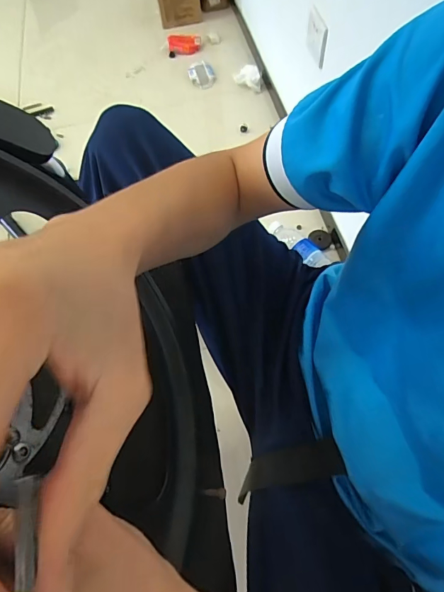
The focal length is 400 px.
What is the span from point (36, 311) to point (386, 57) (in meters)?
0.247

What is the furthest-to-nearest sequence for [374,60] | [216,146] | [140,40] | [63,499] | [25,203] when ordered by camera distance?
[140,40] → [216,146] → [25,203] → [374,60] → [63,499]

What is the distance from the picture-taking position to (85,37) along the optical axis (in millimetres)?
1367

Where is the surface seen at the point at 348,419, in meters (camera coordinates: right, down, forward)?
(0.118, 0.113, 0.382)

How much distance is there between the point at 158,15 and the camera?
4.518 feet

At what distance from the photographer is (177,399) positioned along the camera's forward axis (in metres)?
0.393

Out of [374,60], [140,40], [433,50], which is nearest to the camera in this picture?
[433,50]

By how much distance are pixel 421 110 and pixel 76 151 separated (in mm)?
1213

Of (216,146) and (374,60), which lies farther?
(216,146)

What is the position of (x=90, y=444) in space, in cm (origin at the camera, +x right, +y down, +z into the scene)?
(-4.2, 4.6, 13.3)

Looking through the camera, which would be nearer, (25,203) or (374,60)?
(374,60)

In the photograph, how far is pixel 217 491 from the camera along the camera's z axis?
1.233 feet

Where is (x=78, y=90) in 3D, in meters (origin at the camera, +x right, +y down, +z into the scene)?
(-0.465, -0.671, 1.268)

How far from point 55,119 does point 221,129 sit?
1.813 ft

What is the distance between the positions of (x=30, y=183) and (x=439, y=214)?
0.982 ft

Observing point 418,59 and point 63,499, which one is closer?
point 63,499

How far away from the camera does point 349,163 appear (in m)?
0.261

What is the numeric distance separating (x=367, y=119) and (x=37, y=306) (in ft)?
0.764

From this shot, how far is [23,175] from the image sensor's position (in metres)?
0.316

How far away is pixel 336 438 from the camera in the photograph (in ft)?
1.249

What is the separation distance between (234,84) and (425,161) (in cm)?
111.4

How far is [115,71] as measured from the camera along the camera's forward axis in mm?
1295

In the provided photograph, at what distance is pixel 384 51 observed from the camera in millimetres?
236
